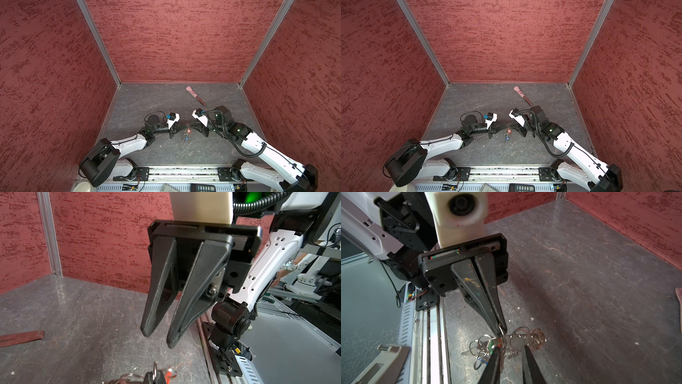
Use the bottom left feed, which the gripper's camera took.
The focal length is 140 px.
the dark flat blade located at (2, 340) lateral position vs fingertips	left by 361mm
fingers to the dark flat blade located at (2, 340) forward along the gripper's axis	198mm
